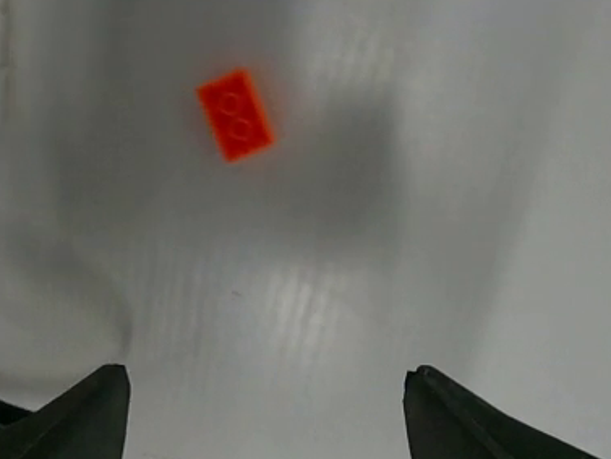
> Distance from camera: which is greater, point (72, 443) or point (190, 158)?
point (190, 158)
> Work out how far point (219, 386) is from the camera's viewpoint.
22.2 centimetres
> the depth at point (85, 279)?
21.1 centimetres
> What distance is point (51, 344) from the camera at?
21.6 centimetres
